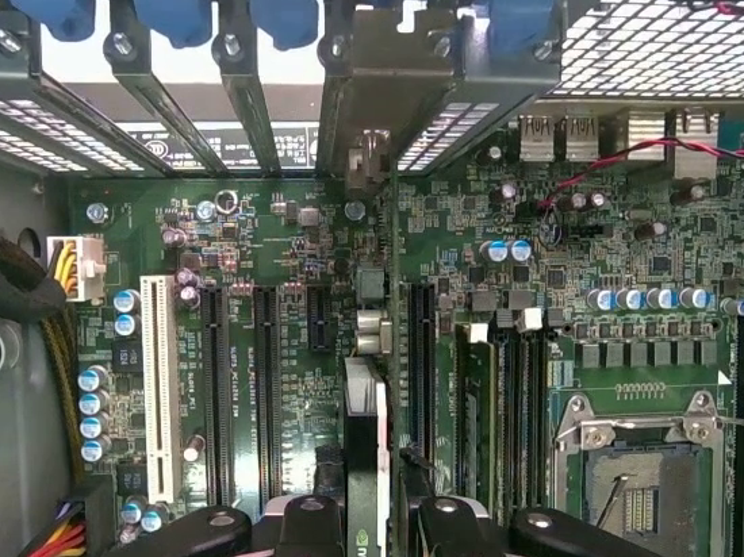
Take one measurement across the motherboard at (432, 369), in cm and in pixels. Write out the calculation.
Actual size ~ 26.9 cm
Endpoints: (87, 399), (738, 344)
Size in pixels = sqrt((738 - 87)**2 + (399 - 344)**2) = 653 px
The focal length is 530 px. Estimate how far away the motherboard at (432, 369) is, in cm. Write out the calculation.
Distance = focal length * actual size / size in pixels = 530 * 26.9 / 653 = 21.8 cm
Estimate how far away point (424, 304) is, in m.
0.21
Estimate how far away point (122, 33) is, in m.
0.10
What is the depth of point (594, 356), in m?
0.22
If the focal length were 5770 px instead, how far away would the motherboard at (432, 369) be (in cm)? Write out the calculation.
Distance = focal length * actual size / size in pixels = 5770 * 26.9 / 653 = 237.7 cm
